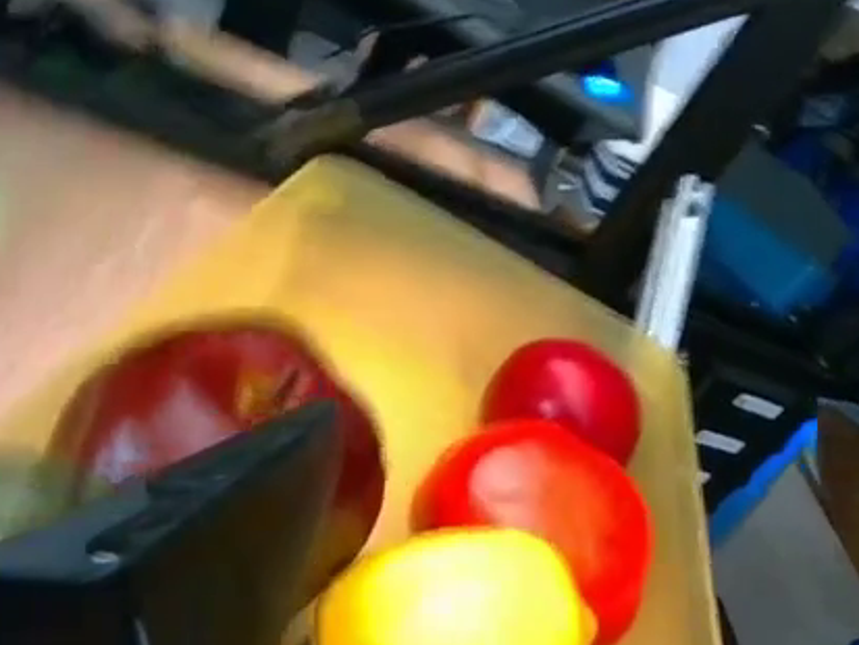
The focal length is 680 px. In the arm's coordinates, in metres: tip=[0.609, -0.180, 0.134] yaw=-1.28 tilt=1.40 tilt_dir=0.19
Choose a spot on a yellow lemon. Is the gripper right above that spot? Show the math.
Yellow lemon: at (456, 608)
Spot straight below the gripper: (413, 642)
Offset right in the picture ≈ 0.008 m
Offset up in the picture ≈ 0.008 m
Picture right, in the arm's axes = (cos(yaw), sin(yaw)) = (cos(-1.28), sin(-1.28)) = (0.287, -0.958)
Picture up, in the arm's axes = (-sin(yaw), cos(yaw)) = (0.958, 0.287)
Move = offset right · picture right + offset up · picture up = 0.008 · (0.287, -0.958) + 0.008 · (0.958, 0.287) = (0.010, -0.005) m
Goal = tip + move = (0.609, -0.180) + (0.010, -0.005) = (0.619, -0.185) m
Distance to move = √(0.010² + (-0.005)²) = 0.011 m
Lined up (within 0.02 m)? 0.011 < 0.02, so yes
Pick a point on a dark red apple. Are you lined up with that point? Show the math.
Dark red apple: at (209, 408)
Spot straight below the gripper: (413, 642)
Offset right in the picture ≈ -0.058 m
Offset up in the picture ≈ 0.027 m
Picture right, in the arm's axes = (cos(yaw), sin(yaw)) = (cos(-1.28), sin(-1.28)) = (0.287, -0.958)
Picture up, in the arm's axes = (-sin(yaw), cos(yaw)) = (0.958, 0.287)
Move = offset right · picture right + offset up · picture up = -0.058 · (0.287, -0.958) + 0.027 · (0.958, 0.287) = (0.009, 0.063) m
Goal = tip + move = (0.609, -0.180) + (0.009, 0.063) = (0.618, -0.117) m
Distance to move = √(0.009² + 0.063²) = 0.064 m
Lined up (within 0.02 m)? 0.064 ≥ 0.02, so no
